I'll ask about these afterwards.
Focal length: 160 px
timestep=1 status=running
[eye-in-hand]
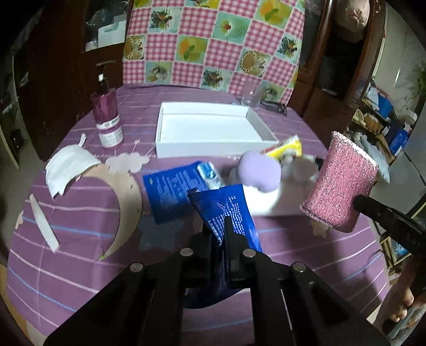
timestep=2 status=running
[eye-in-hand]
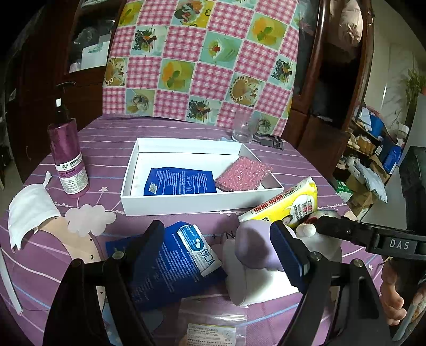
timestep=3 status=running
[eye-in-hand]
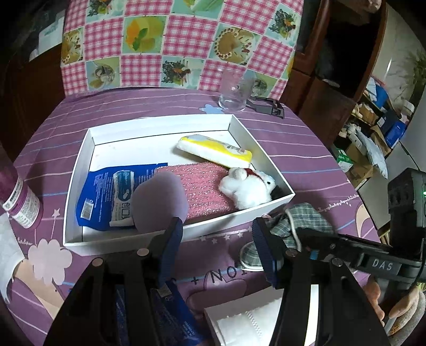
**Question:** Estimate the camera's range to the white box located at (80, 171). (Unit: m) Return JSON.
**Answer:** {"answer_m": 0.163}

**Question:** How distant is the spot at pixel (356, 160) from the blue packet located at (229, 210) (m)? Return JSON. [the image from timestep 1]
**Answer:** {"answer_m": 0.152}

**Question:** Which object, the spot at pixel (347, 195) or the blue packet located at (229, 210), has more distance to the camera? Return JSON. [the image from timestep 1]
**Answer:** {"answer": "spot at pixel (347, 195)"}

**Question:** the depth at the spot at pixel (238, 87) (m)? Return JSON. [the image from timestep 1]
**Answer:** {"answer_m": 0.626}

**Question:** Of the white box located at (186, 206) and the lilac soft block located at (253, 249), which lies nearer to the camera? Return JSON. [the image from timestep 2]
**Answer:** {"answer": "lilac soft block"}

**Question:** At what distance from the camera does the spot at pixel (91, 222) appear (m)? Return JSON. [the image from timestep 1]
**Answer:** {"answer_m": 0.193}

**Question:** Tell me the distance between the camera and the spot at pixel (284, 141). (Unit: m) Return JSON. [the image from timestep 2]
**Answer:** {"answer_m": 0.670}

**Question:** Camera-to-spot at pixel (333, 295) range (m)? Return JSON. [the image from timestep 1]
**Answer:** {"answer_m": 0.041}

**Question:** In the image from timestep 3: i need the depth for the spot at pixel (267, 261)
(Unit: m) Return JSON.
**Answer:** {"answer_m": 0.079}

